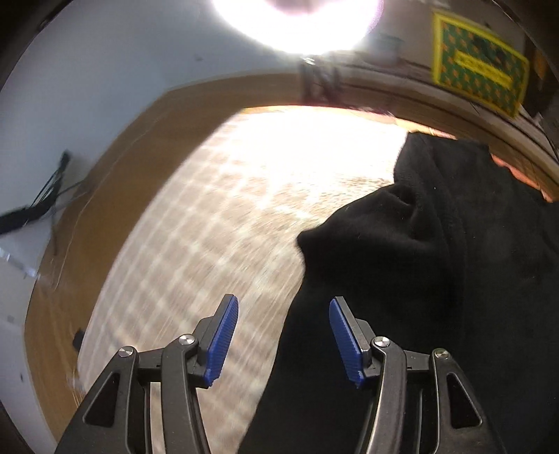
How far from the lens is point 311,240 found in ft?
0.51

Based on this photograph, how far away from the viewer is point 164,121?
1.27 metres

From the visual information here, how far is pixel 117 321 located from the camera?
0.720ft

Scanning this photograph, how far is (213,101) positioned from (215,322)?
1.50 metres

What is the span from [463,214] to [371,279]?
124 mm

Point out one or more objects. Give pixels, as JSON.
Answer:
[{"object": "green-and-yellow board", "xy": [479, 70]}]

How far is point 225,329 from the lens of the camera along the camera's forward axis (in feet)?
0.30

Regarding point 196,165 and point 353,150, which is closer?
point 353,150

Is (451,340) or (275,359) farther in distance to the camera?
(275,359)

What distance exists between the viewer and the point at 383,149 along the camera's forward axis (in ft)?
0.75

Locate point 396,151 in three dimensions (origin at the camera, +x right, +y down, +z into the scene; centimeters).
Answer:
(14.2, -11.0, 22.1)

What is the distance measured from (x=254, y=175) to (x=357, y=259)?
0.18m

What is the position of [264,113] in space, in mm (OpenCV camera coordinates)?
(-31, -236, 351)

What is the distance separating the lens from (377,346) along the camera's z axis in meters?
0.07

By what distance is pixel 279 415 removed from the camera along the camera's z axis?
12.4cm

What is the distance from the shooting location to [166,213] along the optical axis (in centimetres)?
28.1

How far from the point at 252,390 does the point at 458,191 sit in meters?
0.27

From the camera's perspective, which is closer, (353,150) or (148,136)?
(353,150)
